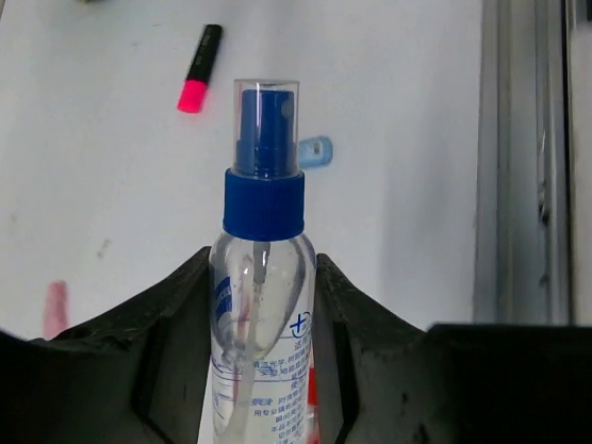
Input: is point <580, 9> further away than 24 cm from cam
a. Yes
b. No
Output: a
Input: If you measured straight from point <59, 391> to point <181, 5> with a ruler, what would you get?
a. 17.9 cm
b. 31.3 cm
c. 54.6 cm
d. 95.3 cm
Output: c
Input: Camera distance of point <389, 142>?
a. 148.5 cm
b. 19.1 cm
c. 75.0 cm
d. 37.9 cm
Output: d
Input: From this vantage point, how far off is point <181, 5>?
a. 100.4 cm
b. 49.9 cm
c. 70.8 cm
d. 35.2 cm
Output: b
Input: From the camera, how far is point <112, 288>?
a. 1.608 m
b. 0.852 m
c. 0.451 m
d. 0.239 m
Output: c
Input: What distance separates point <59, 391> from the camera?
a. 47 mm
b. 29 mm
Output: a
